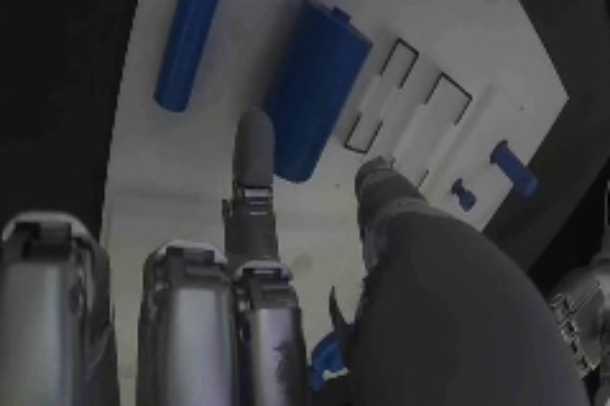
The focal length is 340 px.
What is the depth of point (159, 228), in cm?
16.0
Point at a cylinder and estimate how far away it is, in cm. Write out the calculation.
Location: (312, 85)
Edges: (274, 79), (342, 107)
Apparent size = √((342 − 274)² + (107 − 79)²) = 74 px
Real size ≈ 3.0 cm
Depth = focal length × real size ÷ apparent size = 340 × 3.0 ÷ 74 = 13.8 cm
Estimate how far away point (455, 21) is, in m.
0.18
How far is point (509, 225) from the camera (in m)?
0.42
